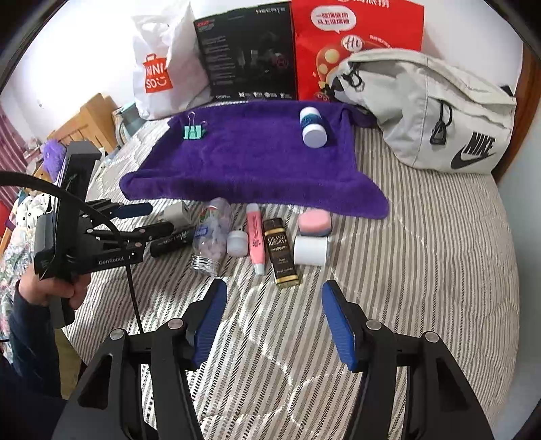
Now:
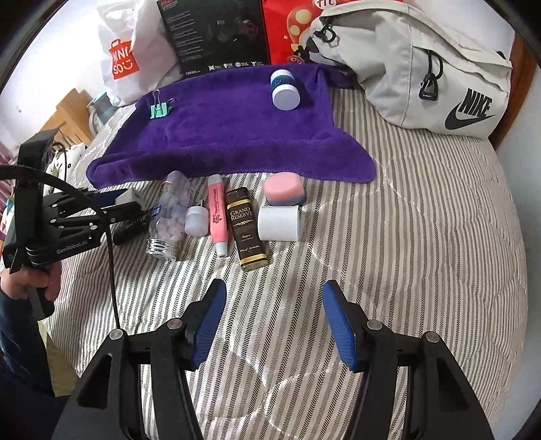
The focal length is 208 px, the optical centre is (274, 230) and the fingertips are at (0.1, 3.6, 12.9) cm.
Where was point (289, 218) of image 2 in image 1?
[318, 247]
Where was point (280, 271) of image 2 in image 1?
[308, 290]
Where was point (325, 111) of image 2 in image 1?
[348, 153]
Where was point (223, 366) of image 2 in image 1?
[255, 367]
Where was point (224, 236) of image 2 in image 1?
[262, 258]
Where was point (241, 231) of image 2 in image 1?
[277, 255]
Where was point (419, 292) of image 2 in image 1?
[419, 311]
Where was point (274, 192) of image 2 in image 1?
[307, 225]
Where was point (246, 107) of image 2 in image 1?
[277, 140]
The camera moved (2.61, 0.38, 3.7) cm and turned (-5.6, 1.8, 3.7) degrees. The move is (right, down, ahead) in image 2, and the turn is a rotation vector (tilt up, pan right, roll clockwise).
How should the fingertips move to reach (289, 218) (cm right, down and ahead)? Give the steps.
Match in image 1: (318, 247)
Lens distortion: too large to triangulate
Depth by eye ~ 15.8 cm
Right of the camera = (x - centre x) * depth / focal length = (289 - 274) * 15.8 / 208 = 1.1 cm
Down from the camera = (y - centre y) * depth / focal length = (218 - 230) * 15.8 / 208 = -0.9 cm
From the fingertips = (right, down, depth) - fingertips = (1.1, -0.9, 15.8) - (0.1, 3.6, 12.9) = (1.0, -4.5, 2.9) cm
Is that point where the fingertips would close? no
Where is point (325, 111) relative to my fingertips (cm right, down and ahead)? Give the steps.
Match in image 1: (348, 153)
Lens distortion: too large to triangulate
Depth by eye ~ 20.0 cm
Right of the camera ~ 5.6 cm
Down from the camera ~ -13.2 cm
From the fingertips = (right, down, depth) - fingertips = (5.6, -13.2, 20.0) - (0.1, 3.6, 12.9) = (5.5, -16.8, 7.1) cm
Is that point where the fingertips would close? no
